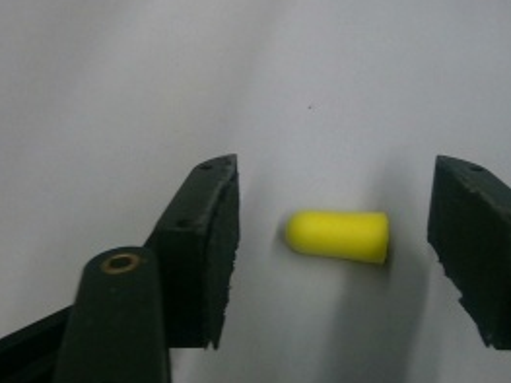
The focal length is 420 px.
Q1. i wonder if the small yellow earplug is wider than 22mm
A1. Nope.

Q2. Give the true size of the small yellow earplug along its longest axis.
A2. 24mm.

